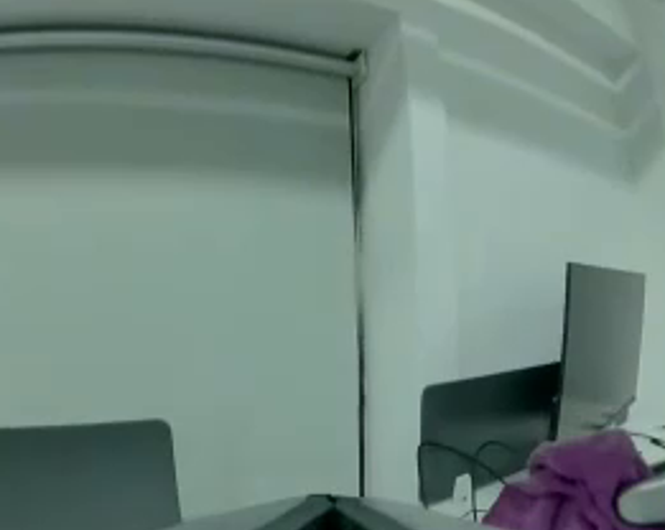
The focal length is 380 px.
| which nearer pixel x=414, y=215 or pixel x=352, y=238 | Pixel x=414, y=215. |
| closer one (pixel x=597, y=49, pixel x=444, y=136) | Pixel x=444, y=136. |
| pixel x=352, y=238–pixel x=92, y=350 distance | 63.2 cm. |
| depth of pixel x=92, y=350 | 69.0 cm. |
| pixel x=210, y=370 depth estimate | 77.5 cm. |
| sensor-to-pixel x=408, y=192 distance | 77.6 cm. |
